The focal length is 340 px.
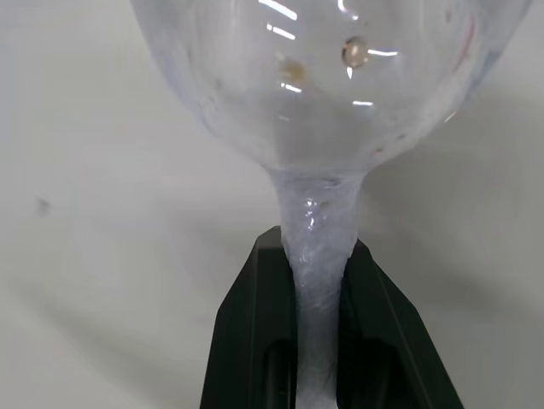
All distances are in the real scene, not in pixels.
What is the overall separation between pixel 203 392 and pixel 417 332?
0.039 meters

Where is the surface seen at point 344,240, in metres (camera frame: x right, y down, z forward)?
(0.015, 0.007, 0.069)

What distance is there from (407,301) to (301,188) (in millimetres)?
30

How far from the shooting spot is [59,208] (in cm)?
13.6

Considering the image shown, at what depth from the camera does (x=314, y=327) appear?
0.224ft

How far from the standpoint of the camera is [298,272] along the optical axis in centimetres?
6.7

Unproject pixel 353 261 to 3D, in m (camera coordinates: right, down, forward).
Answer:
(0.017, 0.012, 0.070)

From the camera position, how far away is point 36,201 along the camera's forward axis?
13.6 cm

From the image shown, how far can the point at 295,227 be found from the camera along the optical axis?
0.223 ft

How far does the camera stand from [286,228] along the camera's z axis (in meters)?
0.069

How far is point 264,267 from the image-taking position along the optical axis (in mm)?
68

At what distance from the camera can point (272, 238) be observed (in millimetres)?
76

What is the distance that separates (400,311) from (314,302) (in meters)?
0.016

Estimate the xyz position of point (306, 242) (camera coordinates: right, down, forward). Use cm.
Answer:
(0.7, 0.8, 6.7)

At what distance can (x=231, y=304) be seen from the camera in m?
0.063
